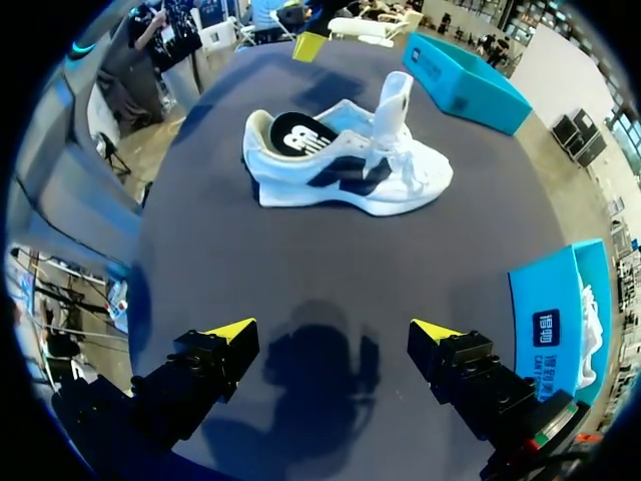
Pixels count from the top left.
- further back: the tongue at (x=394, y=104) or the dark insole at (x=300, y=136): the dark insole
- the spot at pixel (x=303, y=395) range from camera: 20.3 cm
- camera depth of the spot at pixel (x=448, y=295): 25.3 cm
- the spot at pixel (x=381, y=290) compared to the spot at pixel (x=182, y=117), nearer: the spot at pixel (x=381, y=290)
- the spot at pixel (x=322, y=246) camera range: 26.7 cm
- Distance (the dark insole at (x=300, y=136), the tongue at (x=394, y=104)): 11.7 cm
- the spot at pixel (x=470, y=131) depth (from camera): 38.5 cm
